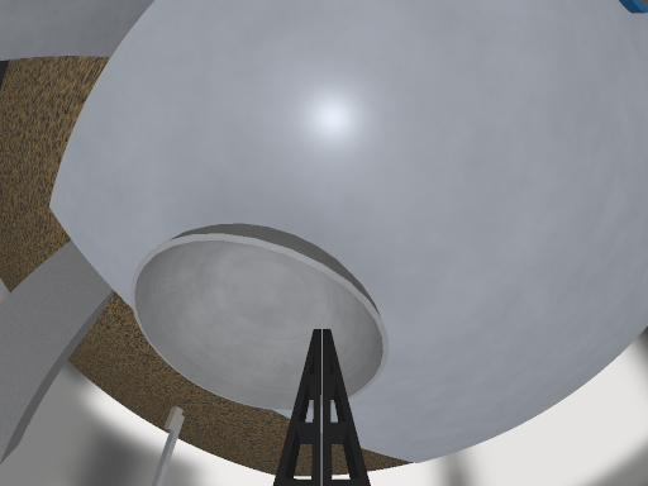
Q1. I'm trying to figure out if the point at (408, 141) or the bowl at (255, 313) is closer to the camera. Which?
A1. The point at (408, 141)

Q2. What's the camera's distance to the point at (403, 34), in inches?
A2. 4 inches

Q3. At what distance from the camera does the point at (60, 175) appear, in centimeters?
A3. 13 centimeters

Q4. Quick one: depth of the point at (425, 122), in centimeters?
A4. 12 centimeters

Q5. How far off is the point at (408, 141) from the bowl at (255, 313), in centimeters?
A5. 16 centimeters

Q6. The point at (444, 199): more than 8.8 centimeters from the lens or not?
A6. Yes

